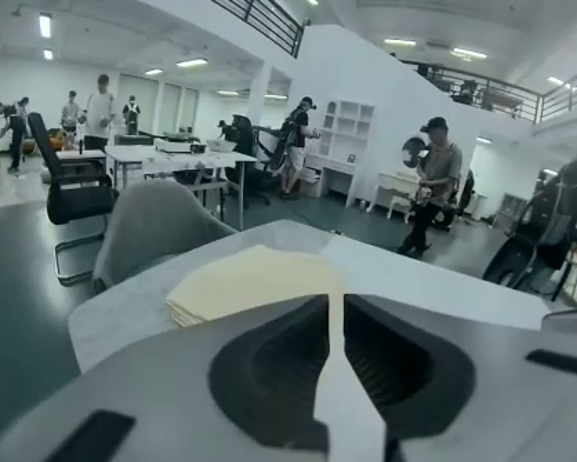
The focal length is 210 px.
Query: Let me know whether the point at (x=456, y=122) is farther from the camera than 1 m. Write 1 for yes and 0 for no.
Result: 1
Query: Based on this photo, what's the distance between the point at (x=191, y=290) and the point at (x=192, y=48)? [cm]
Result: 475.3 cm
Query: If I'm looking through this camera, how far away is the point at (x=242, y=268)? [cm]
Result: 42.5 cm
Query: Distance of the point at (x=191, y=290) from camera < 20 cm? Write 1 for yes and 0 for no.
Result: 0
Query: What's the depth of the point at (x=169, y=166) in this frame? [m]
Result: 1.270 m
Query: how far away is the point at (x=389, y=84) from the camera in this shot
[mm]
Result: 2901 mm
